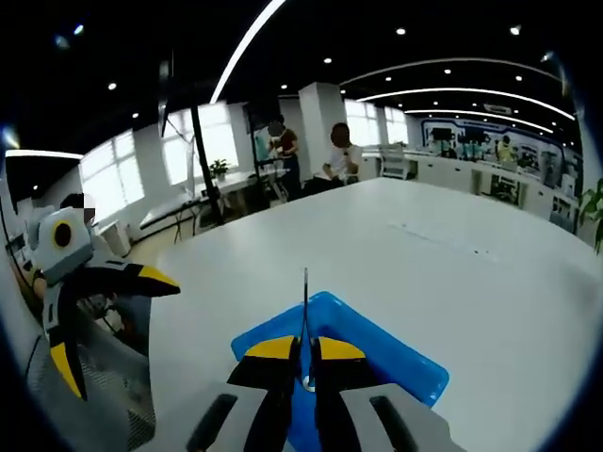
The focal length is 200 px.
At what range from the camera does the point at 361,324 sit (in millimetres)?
175

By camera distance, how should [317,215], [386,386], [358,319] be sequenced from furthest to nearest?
[317,215]
[358,319]
[386,386]

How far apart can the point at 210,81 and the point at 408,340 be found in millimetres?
4003

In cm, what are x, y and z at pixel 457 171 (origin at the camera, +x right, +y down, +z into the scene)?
(179.5, -79.8, 172.4)

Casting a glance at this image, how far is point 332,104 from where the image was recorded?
3.356 m

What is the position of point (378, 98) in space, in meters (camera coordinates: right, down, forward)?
(2.079, -3.986, 4.279)

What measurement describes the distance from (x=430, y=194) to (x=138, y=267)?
0.883m

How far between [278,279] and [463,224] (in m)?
0.494

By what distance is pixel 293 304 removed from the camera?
11.18 inches

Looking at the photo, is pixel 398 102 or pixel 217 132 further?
pixel 398 102

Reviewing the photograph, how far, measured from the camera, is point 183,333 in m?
0.241

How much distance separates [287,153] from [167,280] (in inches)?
102.06

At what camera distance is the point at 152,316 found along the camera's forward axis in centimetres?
27.3

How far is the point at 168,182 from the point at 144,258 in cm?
173.0

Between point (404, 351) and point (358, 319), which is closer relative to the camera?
point (404, 351)

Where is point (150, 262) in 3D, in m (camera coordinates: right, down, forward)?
(-2.225, 0.324, 2.233)

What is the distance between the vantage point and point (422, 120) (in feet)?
16.397

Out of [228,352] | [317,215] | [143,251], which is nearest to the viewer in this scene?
[228,352]

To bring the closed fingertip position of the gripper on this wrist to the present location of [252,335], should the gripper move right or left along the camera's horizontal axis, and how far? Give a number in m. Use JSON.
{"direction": "left", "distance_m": 0.057}

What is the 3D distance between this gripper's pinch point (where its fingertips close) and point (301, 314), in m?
0.086

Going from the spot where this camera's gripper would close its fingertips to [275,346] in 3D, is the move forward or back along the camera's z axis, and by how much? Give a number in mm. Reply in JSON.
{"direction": "back", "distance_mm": 35}

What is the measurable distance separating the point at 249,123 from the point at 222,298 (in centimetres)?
183.4

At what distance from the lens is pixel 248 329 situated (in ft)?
0.816

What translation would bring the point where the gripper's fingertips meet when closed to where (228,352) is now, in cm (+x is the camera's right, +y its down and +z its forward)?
(-10.1, 8.2, 8.6)

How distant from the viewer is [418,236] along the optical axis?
399mm

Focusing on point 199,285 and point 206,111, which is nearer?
point 199,285

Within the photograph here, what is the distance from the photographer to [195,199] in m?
0.675
